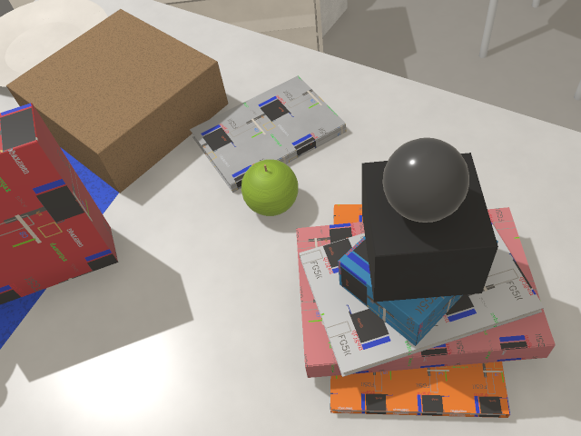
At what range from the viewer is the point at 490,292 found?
1.876 ft

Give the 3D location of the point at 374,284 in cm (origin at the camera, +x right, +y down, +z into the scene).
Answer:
(7.2, 5.8, 49.8)

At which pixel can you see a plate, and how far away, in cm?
[42, 32], 99.0 cm

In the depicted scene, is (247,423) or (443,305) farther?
(247,423)

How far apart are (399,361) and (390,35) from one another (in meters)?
1.988

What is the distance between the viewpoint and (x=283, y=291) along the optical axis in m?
0.657

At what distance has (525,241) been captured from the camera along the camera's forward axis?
66.2 centimetres

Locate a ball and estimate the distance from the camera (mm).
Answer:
[426,180], 425 mm

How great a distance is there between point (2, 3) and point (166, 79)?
1.526 metres

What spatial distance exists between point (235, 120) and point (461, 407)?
46.8cm

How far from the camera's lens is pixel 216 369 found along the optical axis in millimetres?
612

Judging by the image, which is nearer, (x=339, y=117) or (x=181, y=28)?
(x=339, y=117)

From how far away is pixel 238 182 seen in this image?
739 millimetres

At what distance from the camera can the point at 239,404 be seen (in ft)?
1.927

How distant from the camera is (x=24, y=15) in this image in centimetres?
100.7

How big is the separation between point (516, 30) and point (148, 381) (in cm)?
215.0

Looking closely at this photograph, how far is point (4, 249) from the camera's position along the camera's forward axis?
61.7cm

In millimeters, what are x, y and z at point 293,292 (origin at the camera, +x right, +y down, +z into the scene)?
(4, 85, 654)

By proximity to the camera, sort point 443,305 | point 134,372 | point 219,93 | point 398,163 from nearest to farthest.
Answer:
1. point 398,163
2. point 443,305
3. point 134,372
4. point 219,93

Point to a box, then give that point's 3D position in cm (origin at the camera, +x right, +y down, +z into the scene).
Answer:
(426, 246), at (10.8, 2.3, 46.1)
